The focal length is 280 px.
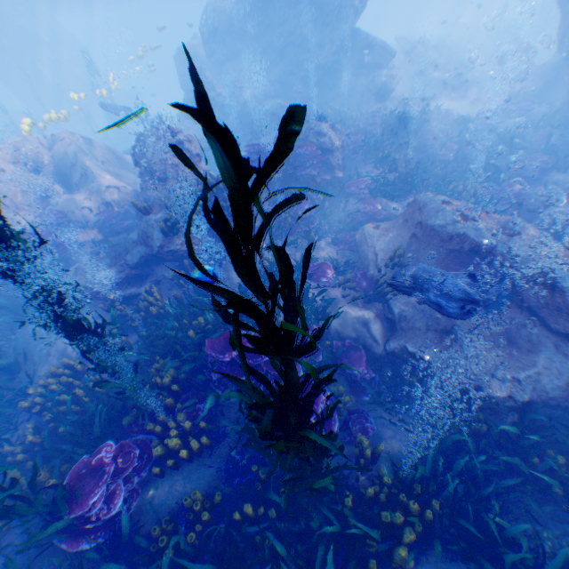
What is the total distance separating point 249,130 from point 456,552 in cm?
2452

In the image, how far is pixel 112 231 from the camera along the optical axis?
41.1 feet

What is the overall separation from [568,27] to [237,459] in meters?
26.0

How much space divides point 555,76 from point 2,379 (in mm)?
31257

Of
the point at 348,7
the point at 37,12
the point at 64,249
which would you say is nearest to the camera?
the point at 64,249

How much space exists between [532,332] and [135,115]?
827cm

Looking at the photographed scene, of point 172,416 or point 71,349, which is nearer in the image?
point 172,416

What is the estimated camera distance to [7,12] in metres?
32.6

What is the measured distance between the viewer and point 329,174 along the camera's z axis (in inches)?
463

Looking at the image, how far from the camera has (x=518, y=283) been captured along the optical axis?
21.5 ft

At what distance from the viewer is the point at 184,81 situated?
84.3 feet

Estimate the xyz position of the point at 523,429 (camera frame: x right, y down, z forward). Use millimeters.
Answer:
(4884, 2974, 5820)

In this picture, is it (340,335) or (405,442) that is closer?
(405,442)

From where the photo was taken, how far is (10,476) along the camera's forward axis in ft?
19.1

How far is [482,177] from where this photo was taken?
490 inches

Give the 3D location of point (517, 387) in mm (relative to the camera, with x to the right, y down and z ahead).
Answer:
(4714, 2074, 5746)

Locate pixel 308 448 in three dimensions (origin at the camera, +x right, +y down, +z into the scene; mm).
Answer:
(268, 1800, 3121)

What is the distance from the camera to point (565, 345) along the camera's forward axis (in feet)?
19.9

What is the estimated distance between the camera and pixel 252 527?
4.70 m

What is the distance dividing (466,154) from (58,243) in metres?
17.6

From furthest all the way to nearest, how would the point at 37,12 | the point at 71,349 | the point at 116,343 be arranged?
the point at 37,12 → the point at 71,349 → the point at 116,343

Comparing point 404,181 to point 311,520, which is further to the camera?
point 404,181

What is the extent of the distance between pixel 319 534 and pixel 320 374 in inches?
122
